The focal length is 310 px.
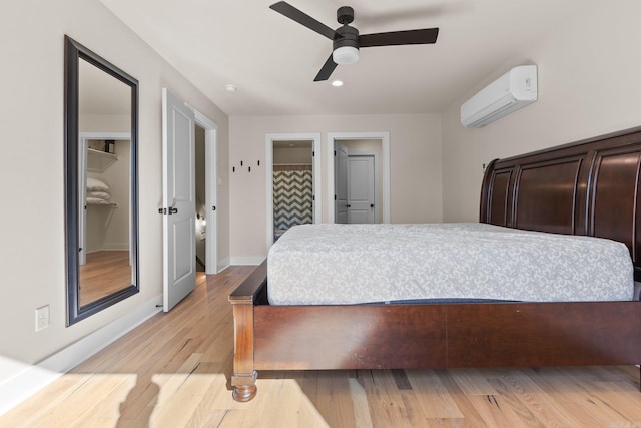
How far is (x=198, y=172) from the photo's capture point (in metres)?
5.02

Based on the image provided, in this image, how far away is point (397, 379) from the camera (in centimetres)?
164

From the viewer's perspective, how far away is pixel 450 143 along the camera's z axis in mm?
4379

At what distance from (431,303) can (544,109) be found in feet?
6.70

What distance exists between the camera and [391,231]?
2355 millimetres

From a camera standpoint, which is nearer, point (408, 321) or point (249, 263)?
point (408, 321)

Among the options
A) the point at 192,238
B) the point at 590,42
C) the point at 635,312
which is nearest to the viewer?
the point at 635,312

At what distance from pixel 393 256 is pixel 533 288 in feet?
2.28

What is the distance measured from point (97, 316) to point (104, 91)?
1.55m

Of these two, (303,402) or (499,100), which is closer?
(303,402)

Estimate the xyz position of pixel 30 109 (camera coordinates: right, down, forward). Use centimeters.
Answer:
(-150, -54, 159)

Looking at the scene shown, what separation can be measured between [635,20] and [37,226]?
138 inches

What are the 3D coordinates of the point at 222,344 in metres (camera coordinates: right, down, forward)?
(-0.66, 0.88, 2.07)

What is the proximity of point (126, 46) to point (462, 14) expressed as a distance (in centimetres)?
252

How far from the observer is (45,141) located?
1677mm

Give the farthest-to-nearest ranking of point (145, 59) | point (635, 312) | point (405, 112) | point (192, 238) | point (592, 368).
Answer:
point (405, 112)
point (192, 238)
point (145, 59)
point (592, 368)
point (635, 312)

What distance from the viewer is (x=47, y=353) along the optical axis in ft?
5.51

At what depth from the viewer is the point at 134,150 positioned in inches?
97.1

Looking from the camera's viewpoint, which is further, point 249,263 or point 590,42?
point 249,263

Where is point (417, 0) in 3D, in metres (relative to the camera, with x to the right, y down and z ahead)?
(0.64, -1.42, 2.04)

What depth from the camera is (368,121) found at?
15.5 ft

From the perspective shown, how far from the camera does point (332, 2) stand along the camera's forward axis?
2.06 metres

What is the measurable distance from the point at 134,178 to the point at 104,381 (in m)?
1.47
